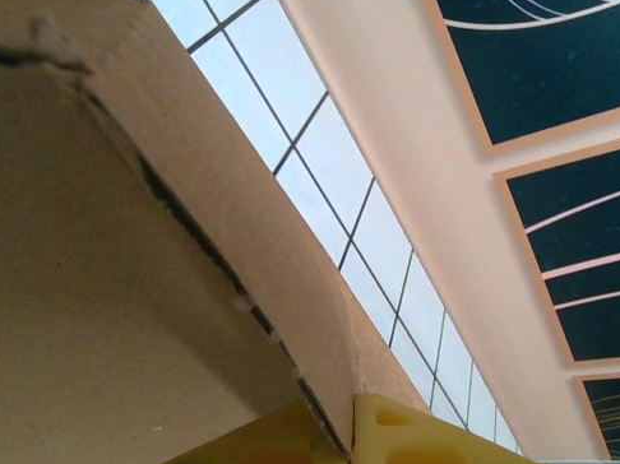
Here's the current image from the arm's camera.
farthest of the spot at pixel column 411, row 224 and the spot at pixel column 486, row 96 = spot at pixel column 411, row 224
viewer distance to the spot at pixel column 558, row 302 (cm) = 59.8
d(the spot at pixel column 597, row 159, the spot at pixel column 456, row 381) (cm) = 28.9
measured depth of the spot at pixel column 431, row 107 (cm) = 48.9
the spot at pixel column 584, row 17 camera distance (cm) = 40.1
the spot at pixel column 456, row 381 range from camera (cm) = 58.0
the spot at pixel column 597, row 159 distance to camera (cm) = 47.3
